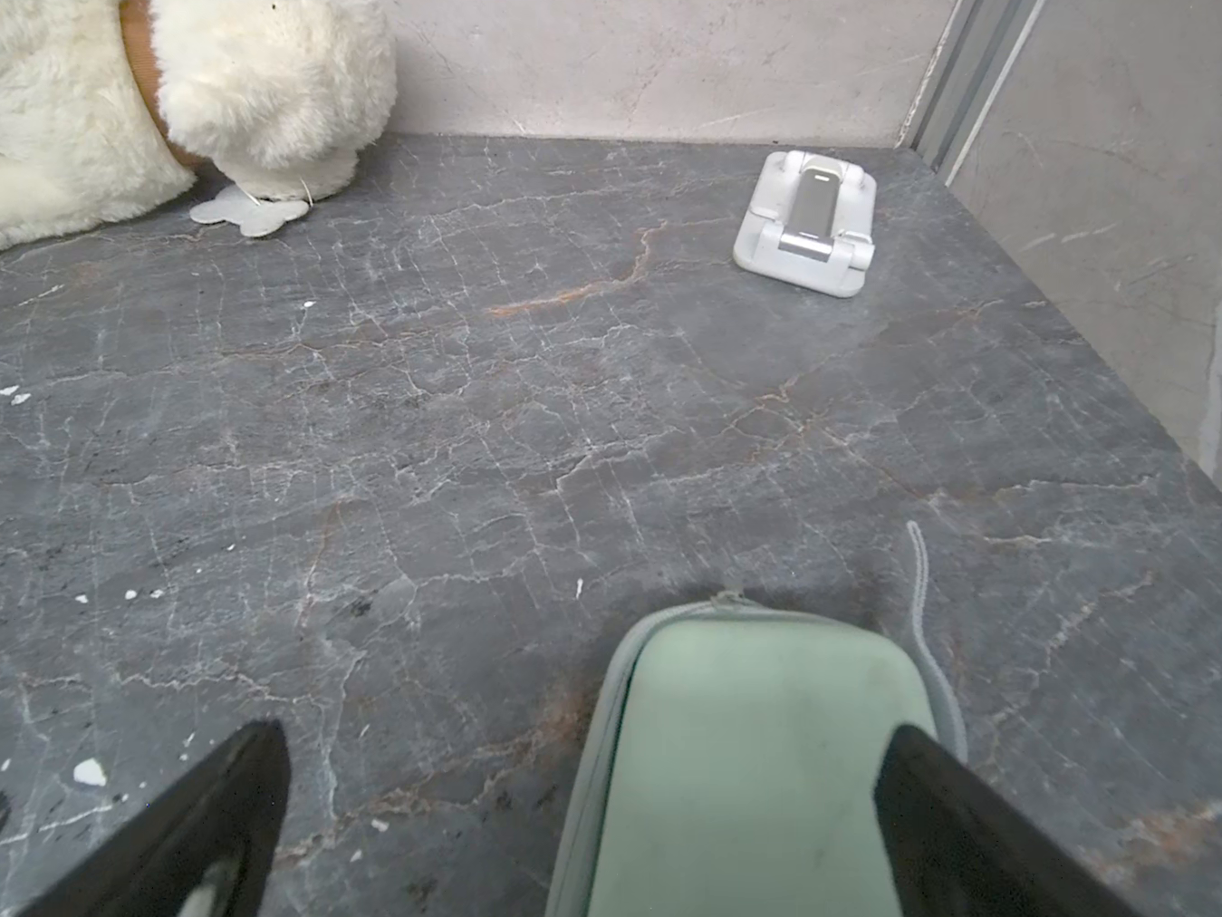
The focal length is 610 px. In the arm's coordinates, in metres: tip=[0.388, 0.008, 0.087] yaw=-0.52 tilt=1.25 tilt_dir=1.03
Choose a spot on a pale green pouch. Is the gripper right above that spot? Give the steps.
Pale green pouch: at (750, 753)
Spot straight below the gripper: (589, 837)
Offset right in the image ≈ 0.035 m
Offset up in the image ≈ 0.015 m
Image right, in the arm's axes = (cos(yaw), sin(yaw)) = (cos(-0.52), sin(-0.52)) = (0.868, -0.497)
Image up, in the arm's axes = (-sin(yaw), cos(yaw)) = (0.497, 0.868)
Move = offset right × image right + offset up × image up = 0.035 × (0.868, -0.497) + 0.015 × (0.497, 0.868) = (0.038, -0.004) m
Goal = tip + move = (0.388, 0.008) + (0.038, -0.004) = (0.426, 0.004) m
Length of the move = √(0.038² + (-0.004)²) = 0.038 m
Lined up (within 0.02 m)? 0.038 ≥ 0.02, so no
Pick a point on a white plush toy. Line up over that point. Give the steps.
White plush toy: at (34, 94)
Spot straight below the gripper: (589, 837)
Offset right in the image ≈ -0.234 m
Offset up in the image ≈ 0.222 m
Image right, in the arm's axes = (cos(yaw), sin(yaw)) = (cos(-0.52), sin(-0.52)) = (0.868, -0.497)
Image up, in the arm's axes = (-sin(yaw), cos(yaw)) = (0.497, 0.868)
Move = offset right × image right + offset up × image up = -0.234 × (0.868, -0.497) + 0.222 × (0.497, 0.868) = (-0.093, 0.309) m
Goal = tip + move = (0.388, 0.008) + (-0.093, 0.309) = (0.295, 0.317) m
Length of the move = √((-0.093)² + 0.309²) = 0.323 m
Already lined up (within 0.02 m)? 0.323 ≥ 0.02, so no
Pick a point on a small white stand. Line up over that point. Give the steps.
Small white stand: at (806, 221)
Spot straight below the gripper: (589, 837)
Offset right in the image ≈ 0.107 m
Offset up in the image ≈ 0.263 m
Image right, in the arm's axes = (cos(yaw), sin(yaw)) = (cos(-0.52), sin(-0.52)) = (0.868, -0.497)
Image up, in the arm's axes = (-sin(yaw), cos(yaw)) = (0.497, 0.868)
Move = offset right × image right + offset up × image up = 0.107 × (0.868, -0.497) + 0.263 × (0.497, 0.868) = (0.224, 0.175) m
Goal = tip + move = (0.388, 0.008) + (0.224, 0.175) = (0.612, 0.183) m
Length of the move = √(0.224² + 0.175²) = 0.284 m
Already lined up (within 0.02 m)? 0.284 ≥ 0.02, so no
